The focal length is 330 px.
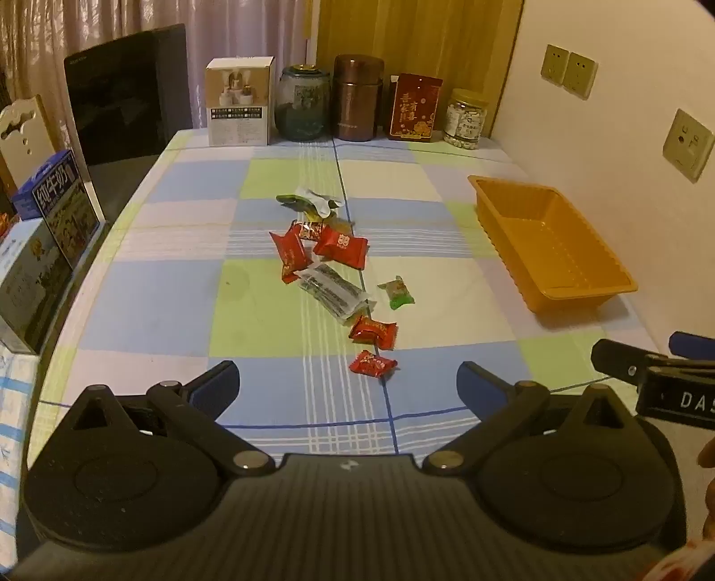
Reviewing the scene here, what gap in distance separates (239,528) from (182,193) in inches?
22.81

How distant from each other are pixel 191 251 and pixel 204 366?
183mm

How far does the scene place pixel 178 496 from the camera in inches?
1.76

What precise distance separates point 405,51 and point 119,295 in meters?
0.767

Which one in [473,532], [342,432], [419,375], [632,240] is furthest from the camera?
[632,240]

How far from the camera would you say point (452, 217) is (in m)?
0.533

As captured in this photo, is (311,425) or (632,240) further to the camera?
(632,240)

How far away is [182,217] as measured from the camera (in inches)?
18.49

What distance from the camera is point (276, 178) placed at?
0.568m

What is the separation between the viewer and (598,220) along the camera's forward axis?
500 millimetres

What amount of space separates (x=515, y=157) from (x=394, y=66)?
380mm

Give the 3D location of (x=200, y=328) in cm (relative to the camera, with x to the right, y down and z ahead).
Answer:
(-16.0, 5.0, 33.9)

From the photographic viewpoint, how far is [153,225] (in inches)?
17.73

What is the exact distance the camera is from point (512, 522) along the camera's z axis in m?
0.040

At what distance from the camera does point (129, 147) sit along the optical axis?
2.507 ft

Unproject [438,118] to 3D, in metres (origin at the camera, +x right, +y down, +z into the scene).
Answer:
(0.240, -0.434, 0.786)

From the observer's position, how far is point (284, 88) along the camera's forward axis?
611 mm

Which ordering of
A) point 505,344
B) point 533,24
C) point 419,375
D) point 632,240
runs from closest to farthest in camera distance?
point 419,375
point 505,344
point 632,240
point 533,24

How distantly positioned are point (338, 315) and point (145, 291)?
243 mm

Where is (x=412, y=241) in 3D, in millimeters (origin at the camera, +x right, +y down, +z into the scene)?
(94, -60, 478)

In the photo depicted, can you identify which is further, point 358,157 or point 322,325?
point 358,157

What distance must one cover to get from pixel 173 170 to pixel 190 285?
330mm

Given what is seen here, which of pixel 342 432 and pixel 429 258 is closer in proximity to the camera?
pixel 342 432
